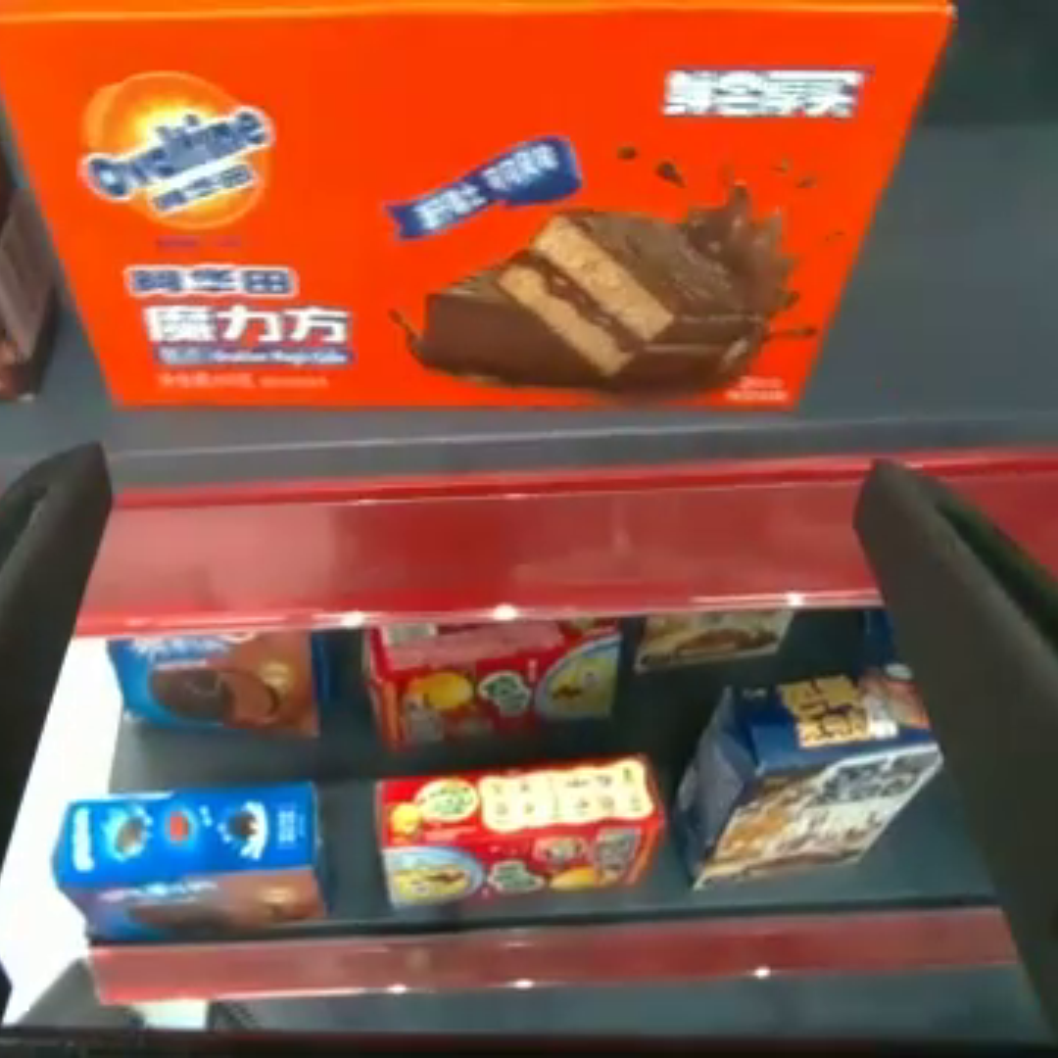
<question>How much is the distance from the orange box at (421, 204) to the red box at (518, 833)? Measure in cm.</question>
<answer>Approximately 36.6 cm.</answer>
<question>What's the camera depth reading for the red box at (518, 833)? Measure in cm.</question>
<answer>Approximately 48.4 cm.</answer>
<question>Estimate the actual length of the red box at (518, 833). Measure in cm.</question>
<answer>Approximately 14.2 cm.</answer>
